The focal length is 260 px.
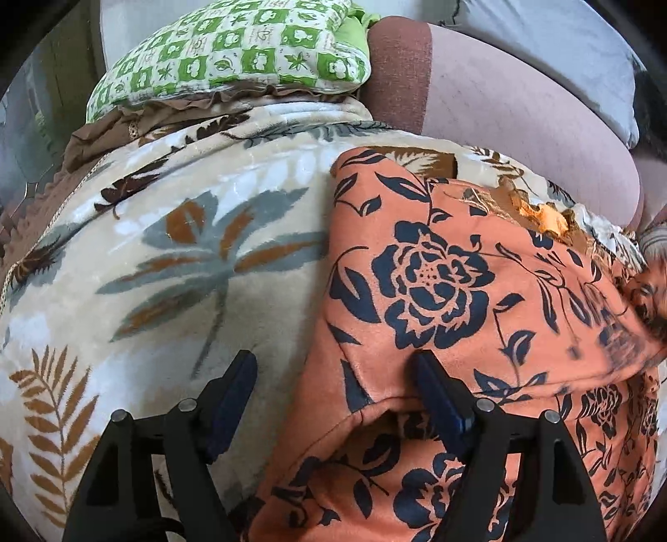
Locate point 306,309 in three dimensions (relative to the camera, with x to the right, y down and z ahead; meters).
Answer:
(-0.015, 0.013, 0.143)

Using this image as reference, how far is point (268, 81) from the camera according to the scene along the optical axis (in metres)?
0.235

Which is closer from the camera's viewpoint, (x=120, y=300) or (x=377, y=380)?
(x=377, y=380)

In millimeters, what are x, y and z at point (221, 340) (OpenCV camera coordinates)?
(-60, 29, 127)

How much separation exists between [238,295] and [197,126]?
0.779 feet

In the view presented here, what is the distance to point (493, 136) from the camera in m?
0.305

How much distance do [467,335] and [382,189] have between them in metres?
0.105

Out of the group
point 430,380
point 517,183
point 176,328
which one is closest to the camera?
point 430,380

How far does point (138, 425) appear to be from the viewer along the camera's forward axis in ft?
0.192

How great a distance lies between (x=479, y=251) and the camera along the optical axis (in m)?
0.151

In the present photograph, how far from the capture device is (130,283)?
0.139 metres

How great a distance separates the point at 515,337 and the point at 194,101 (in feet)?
1.345

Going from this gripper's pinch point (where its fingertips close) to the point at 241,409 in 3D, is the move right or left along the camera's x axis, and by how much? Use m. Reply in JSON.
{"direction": "left", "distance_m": 0.036}

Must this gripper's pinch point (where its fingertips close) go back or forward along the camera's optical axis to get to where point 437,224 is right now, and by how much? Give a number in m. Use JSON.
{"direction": "forward", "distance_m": 0.026}

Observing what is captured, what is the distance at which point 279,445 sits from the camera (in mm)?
92

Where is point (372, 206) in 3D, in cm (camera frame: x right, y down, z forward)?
(2.4, -4.8, 14.7)

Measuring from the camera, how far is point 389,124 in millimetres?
344

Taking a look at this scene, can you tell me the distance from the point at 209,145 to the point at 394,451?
1.000 feet

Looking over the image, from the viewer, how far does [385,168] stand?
16.9 centimetres

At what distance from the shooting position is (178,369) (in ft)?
0.376

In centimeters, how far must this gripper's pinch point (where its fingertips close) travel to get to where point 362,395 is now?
3.4

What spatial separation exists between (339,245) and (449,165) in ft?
0.714

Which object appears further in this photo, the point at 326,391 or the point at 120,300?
the point at 120,300

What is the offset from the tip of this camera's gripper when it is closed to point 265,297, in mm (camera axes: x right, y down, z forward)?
(-39, -28, 14)

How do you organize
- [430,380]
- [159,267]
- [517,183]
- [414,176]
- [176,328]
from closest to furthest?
[430,380] → [176,328] → [159,267] → [414,176] → [517,183]

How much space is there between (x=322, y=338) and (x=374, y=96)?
39.6cm

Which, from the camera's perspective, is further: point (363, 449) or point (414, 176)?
point (414, 176)
